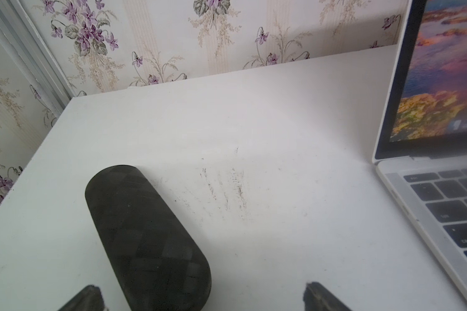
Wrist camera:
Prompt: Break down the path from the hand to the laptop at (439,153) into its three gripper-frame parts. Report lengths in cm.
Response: right: 22.1 cm; up: 1.5 cm; forward: 12.1 cm

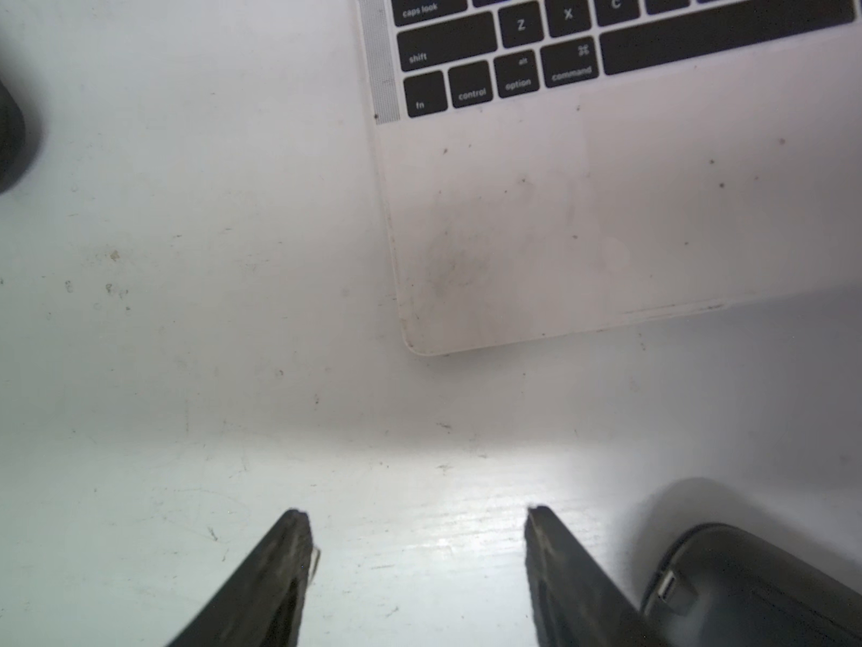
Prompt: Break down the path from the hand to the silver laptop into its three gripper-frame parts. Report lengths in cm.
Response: right: 8.6 cm; up: 7.6 cm; forward: 9.3 cm

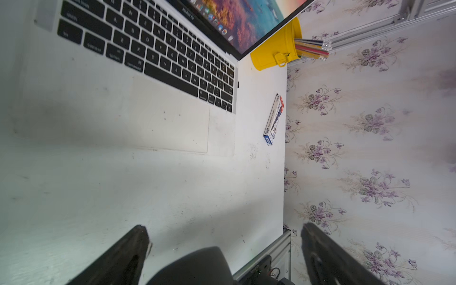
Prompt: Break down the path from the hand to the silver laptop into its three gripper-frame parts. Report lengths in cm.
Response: left: 11.9 cm; up: 6.3 cm; forward: 14.6 cm

